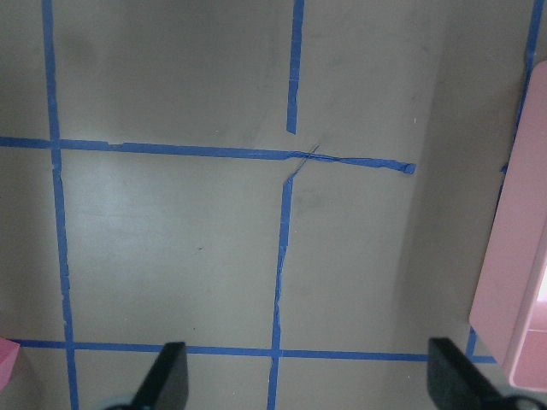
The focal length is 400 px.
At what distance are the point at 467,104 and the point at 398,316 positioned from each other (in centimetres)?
24.6

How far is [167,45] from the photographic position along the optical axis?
38.6cm

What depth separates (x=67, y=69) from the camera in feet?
1.277

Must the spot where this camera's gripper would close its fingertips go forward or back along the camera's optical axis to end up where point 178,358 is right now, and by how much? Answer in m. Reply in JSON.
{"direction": "back", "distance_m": 0.027}

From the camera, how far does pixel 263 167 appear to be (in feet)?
1.368

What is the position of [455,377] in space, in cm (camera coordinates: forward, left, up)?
(12.2, -5.6, -5.3)

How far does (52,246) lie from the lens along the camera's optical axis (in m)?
0.434

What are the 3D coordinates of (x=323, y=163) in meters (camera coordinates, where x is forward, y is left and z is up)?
(0.417, -0.051, 0.045)

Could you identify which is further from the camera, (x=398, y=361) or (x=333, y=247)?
(x=398, y=361)

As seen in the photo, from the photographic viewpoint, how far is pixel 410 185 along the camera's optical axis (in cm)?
42.5

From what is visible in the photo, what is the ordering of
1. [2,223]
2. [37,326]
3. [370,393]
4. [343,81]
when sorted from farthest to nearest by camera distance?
[370,393]
[37,326]
[2,223]
[343,81]

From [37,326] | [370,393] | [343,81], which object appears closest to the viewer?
[343,81]

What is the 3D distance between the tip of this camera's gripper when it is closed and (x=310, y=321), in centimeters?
31.3

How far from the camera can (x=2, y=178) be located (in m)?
0.414

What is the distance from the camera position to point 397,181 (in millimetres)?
424

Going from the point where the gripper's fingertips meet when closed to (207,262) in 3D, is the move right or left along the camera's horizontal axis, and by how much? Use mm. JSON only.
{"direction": "left", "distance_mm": 87}

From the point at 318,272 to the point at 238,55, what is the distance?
0.806 feet

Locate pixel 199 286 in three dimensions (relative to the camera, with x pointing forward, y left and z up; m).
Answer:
(0.449, 0.085, -0.091)

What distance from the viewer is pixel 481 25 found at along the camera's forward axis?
38.7 centimetres

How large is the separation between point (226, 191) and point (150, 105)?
11.5 centimetres

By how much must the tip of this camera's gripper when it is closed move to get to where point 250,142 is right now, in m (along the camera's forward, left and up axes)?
(0.250, 0.037, 0.124)

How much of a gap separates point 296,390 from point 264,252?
18.4 cm

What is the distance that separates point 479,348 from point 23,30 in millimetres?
604

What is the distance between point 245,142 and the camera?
0.410 meters

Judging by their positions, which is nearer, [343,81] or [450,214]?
[343,81]

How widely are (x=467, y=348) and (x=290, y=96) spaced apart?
0.364m
